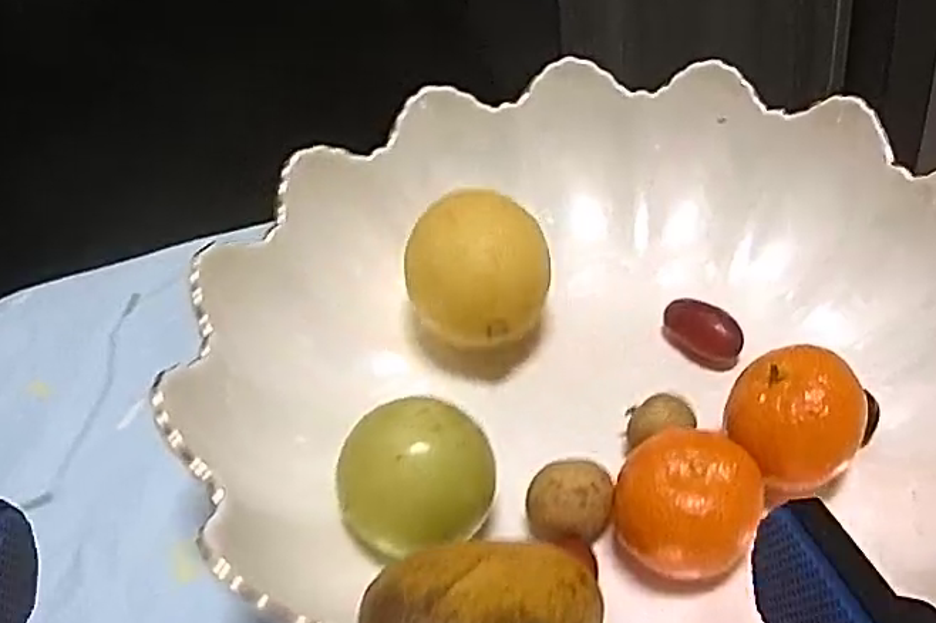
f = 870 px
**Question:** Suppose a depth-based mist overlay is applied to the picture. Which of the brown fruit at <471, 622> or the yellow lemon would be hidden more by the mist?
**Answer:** The yellow lemon

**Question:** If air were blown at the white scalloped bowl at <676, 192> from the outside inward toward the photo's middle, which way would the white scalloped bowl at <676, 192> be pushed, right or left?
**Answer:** Left

